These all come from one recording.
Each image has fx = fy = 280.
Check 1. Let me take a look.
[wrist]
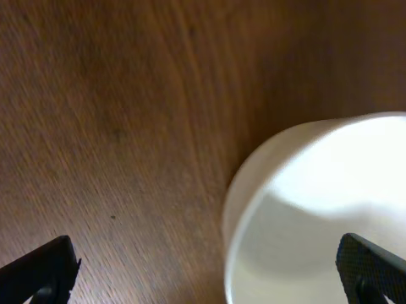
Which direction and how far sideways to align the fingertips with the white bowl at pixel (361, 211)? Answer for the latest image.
I'd say 3.5 in to the right.
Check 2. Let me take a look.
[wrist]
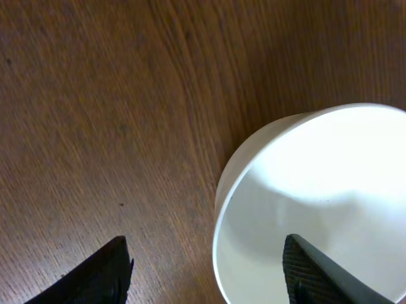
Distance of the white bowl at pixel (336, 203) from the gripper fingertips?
It's 4.4 in.
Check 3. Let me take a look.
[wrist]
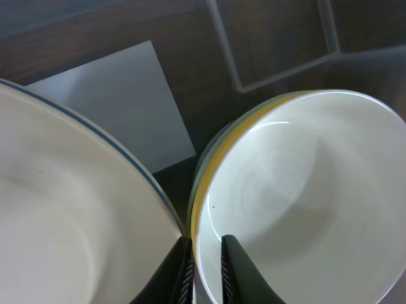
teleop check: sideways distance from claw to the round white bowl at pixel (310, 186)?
Something like 2.4 in to the right.
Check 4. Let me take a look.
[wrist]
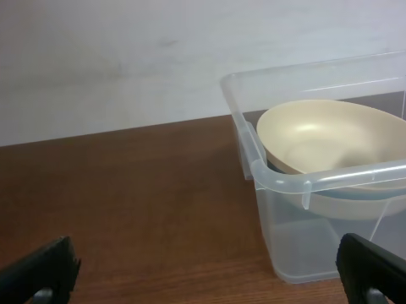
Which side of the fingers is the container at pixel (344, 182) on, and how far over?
Looks like 3.5 in to the right.
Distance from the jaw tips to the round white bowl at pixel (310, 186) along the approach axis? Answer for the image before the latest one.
2.7 in forward.
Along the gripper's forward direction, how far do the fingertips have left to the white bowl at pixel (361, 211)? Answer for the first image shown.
Estimated 2.2 in.
